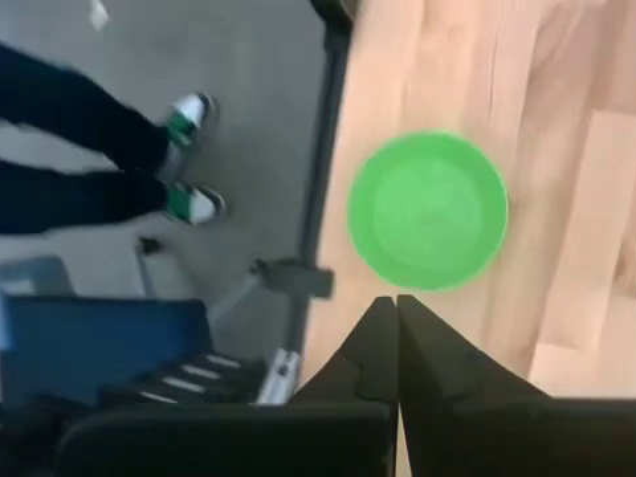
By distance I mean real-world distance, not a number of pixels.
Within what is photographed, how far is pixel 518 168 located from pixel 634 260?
114 mm

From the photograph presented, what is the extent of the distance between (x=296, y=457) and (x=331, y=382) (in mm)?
28

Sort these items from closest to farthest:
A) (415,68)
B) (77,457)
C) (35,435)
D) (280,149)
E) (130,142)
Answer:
(77,457) < (415,68) < (35,435) < (130,142) < (280,149)

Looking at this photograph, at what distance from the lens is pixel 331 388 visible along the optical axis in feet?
0.200

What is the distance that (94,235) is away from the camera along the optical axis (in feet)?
4.587

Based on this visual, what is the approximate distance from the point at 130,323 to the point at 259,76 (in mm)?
799

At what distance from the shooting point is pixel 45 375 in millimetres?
833

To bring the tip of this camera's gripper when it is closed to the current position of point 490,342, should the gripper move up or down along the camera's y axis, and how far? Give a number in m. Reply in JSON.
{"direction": "down", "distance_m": 0.068}

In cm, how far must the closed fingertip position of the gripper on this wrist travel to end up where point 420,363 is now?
3.3

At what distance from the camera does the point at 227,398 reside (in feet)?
1.417

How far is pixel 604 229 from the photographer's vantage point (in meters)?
0.318

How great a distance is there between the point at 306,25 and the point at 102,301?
35.01 inches

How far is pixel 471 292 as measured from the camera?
1.153ft

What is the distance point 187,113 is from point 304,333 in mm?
1071

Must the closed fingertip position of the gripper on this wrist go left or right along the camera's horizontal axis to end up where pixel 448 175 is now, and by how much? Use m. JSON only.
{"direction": "right", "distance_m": 0.089}

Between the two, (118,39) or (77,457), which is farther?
(118,39)

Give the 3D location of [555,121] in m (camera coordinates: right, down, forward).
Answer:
(0.189, -0.093, 0.324)

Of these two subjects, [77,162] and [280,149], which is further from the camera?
[77,162]

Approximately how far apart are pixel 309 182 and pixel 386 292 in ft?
0.391

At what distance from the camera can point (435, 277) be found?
1.104 feet

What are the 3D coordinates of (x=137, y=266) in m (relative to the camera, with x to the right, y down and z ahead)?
(-0.523, 0.084, 1.297)

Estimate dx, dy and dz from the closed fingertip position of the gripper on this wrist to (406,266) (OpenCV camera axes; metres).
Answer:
(0.054, 0.004, 0.242)

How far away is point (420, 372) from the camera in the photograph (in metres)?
0.075

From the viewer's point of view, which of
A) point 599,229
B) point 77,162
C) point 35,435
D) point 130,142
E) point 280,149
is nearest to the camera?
point 599,229

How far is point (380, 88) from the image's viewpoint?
36.4 cm

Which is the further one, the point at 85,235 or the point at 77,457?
the point at 85,235

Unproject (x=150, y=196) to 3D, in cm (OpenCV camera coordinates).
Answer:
(-44.3, -11.1, 118.5)
